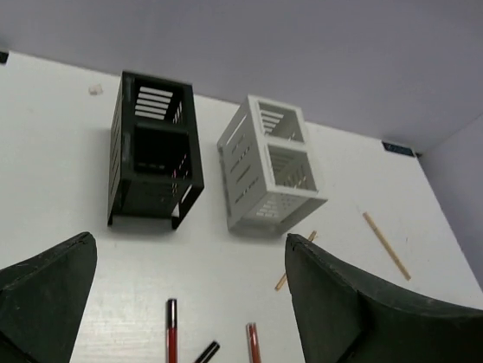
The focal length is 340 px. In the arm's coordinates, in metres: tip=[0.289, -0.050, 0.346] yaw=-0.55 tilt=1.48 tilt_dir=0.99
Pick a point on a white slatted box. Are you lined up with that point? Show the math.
White slatted box: at (272, 177)
Going straight down, the gripper lands at: (96, 360)
Error right in the image ≈ 0.187 m
Error up in the image ≈ 0.233 m
Image right, in the arm's axes = (cos(yaw), sin(yaw)) = (cos(-0.55), sin(-0.55)) = (0.853, -0.523)
Image up, in the arm's axes = (-sin(yaw), cos(yaw)) = (0.523, 0.853)
Move = error right × image right + error up × image up = 0.187 × (0.853, -0.523) + 0.233 × (0.523, 0.853) = (0.281, 0.101) m
Goal = tip + move = (0.289, -0.050) + (0.281, 0.101) = (0.570, 0.051) m
Length of the move = √(0.281² + 0.101²) = 0.299 m
Lined up (within 0.02 m)? 0.299 ≥ 0.02, so no
